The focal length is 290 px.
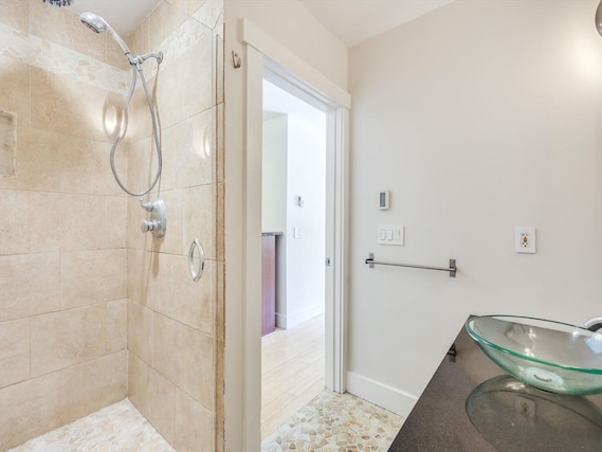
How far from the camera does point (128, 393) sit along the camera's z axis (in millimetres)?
1921

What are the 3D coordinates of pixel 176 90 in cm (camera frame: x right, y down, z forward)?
(-62, -68, 148)

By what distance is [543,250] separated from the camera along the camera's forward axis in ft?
4.29

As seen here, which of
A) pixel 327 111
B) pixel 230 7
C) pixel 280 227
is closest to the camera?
pixel 230 7

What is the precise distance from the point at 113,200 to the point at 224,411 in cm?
142

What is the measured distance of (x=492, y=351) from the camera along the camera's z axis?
717 millimetres

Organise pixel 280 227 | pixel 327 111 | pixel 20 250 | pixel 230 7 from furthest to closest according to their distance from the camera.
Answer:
pixel 280 227 → pixel 327 111 → pixel 20 250 → pixel 230 7

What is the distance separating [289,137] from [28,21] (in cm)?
223

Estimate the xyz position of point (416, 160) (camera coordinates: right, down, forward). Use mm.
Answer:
(688, -389, 1689)

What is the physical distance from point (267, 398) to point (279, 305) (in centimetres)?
139

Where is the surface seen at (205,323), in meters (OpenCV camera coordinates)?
(-0.42, 0.43, 1.32)

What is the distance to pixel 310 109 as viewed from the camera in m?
3.18

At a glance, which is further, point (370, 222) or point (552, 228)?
point (370, 222)

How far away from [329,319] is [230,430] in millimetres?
929

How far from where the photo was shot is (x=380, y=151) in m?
1.84

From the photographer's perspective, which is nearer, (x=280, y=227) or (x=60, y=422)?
(x=60, y=422)

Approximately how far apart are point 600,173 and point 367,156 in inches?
44.3

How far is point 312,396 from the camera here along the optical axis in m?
1.99

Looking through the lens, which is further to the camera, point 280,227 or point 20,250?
point 280,227

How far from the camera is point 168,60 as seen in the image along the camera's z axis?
1.51m

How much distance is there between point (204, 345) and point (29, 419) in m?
1.13

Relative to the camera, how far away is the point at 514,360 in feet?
2.26

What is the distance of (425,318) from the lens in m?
1.67
